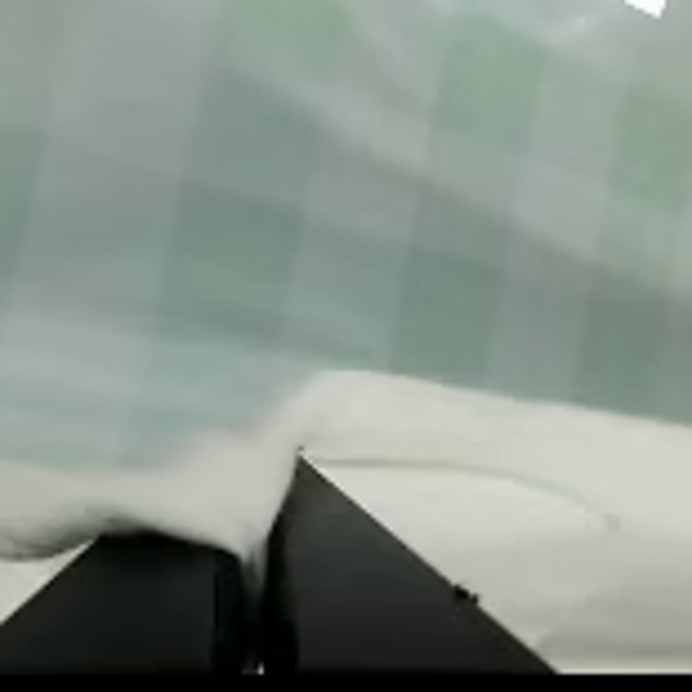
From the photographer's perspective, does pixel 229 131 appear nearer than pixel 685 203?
Yes

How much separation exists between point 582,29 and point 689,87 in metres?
0.06

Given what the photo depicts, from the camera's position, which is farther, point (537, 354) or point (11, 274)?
point (537, 354)

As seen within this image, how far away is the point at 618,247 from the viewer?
394 mm

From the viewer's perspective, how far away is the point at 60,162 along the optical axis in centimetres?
27.9

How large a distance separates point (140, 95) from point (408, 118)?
9.1 cm

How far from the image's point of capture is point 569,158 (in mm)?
379

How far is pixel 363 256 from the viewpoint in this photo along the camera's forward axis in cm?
33.3

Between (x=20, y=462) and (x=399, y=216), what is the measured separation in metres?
0.14

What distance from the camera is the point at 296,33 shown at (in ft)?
1.04

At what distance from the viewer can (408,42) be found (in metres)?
0.34

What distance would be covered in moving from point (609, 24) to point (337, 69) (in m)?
0.12

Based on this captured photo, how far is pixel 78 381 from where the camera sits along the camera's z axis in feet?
0.93

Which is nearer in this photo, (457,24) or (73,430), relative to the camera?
(73,430)

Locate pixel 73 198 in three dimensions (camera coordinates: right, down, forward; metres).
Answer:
(-0.073, -0.039, 0.281)

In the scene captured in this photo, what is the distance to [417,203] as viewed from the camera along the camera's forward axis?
344mm

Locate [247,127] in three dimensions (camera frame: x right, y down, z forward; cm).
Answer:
(-2.8, -6.4, 30.9)

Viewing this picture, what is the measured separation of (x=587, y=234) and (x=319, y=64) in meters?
0.12

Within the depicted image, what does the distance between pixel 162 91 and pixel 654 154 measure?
0.20 meters

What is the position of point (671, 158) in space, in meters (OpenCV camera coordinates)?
(0.121, -0.070, 0.408)

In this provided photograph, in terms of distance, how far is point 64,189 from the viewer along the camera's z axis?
280mm
